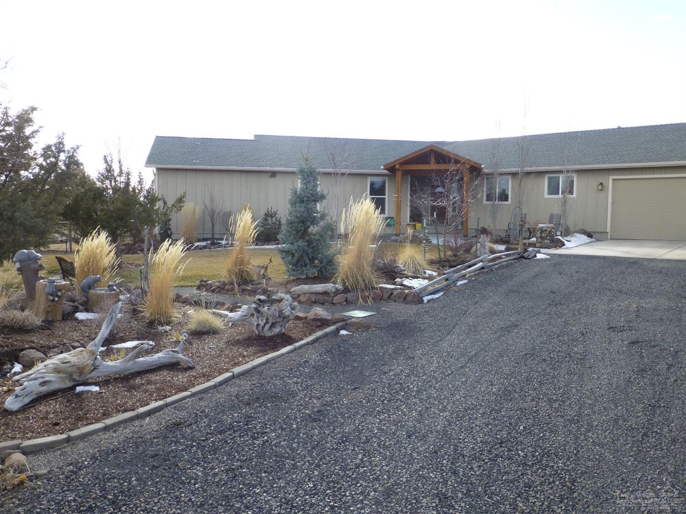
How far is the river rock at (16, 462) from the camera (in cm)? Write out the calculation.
Opposite edges: (3, 466), (28, 466)
Actual size ≈ 15.0 cm
Apparent size = 28 - 3 = 25 px
Focal length ≈ 540 px
Depth = focal length · actual size / apparent size = 540 · 15.0 / 25 = 324.0 cm
